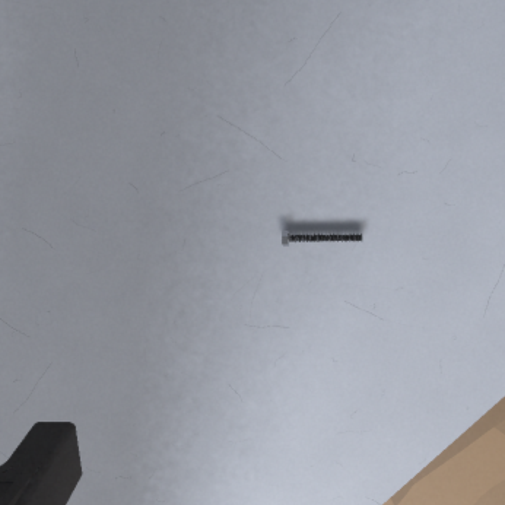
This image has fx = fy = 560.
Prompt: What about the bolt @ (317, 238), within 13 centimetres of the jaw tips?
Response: yep

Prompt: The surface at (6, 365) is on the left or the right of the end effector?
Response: left

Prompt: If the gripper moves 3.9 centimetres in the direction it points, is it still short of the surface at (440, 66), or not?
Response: yep

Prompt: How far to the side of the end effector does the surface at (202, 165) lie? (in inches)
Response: left by 1.3 inches

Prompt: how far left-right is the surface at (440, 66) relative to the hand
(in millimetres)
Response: right by 41 millimetres

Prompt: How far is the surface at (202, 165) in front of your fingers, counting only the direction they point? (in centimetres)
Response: roughly 8.9 centimetres

